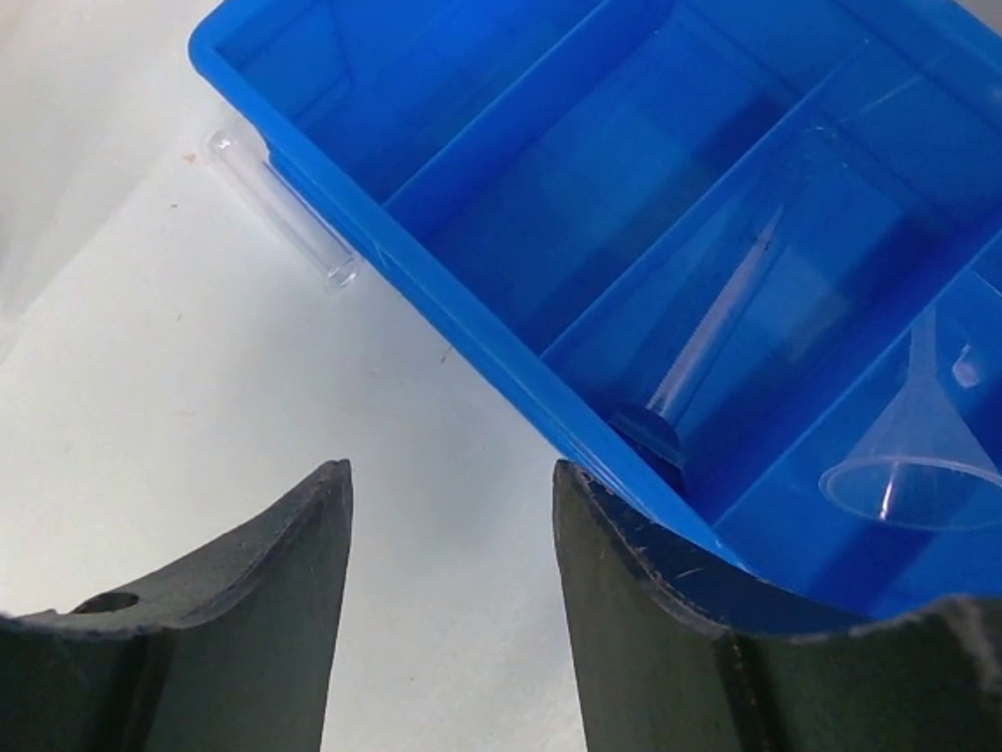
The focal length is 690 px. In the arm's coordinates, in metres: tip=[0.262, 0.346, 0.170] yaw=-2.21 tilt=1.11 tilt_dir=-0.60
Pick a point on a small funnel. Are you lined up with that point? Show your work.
Small funnel: at (943, 485)
Spot straight below the gripper: (485, 518)
Offset right in the picture: about 0.184 m
Offset up in the picture: about 0.009 m
Picture right, in the arm's axes = (cos(yaw), sin(yaw)) = (cos(-2.21), sin(-2.21)) = (-0.597, -0.803)
Picture up, in the arm's axes = (-sin(yaw), cos(yaw)) = (0.803, -0.597)
Move = offset right * picture right + offset up * picture up = 0.184 * (-0.597, -0.803) + 0.009 * (0.803, -0.597) = (-0.103, -0.153) m
New position = tip + move = (0.262, 0.346) + (-0.103, -0.153) = (0.159, 0.193) m
Length of the move = sqrt((-0.103)^2 + (-0.153)^2) = 0.184 m
Lined up (within 0.02 m)? 0.184 >= 0.02, so no
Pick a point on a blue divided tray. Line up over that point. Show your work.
Blue divided tray: at (698, 208)
Spot straight below the gripper: (485, 518)
Offset right in the picture: about 0.086 m
Offset up in the picture: about 0.112 m
Picture right, in the arm's axes = (cos(yaw), sin(yaw)) = (cos(-2.21), sin(-2.21)) = (-0.597, -0.803)
Picture up, in the arm's axes = (-sin(yaw), cos(yaw)) = (0.803, -0.597)
Move = offset right * picture right + offset up * picture up = 0.086 * (-0.597, -0.803) + 0.112 * (0.803, -0.597) = (0.039, -0.136) m
New position = tip + move = (0.262, 0.346) + (0.039, -0.136) = (0.301, 0.210) m
Length of the move = sqrt(0.039^2 + (-0.136)^2) = 0.141 m
Lined up to begin with (within 0.02 m)? 0.141 >= 0.02, so no
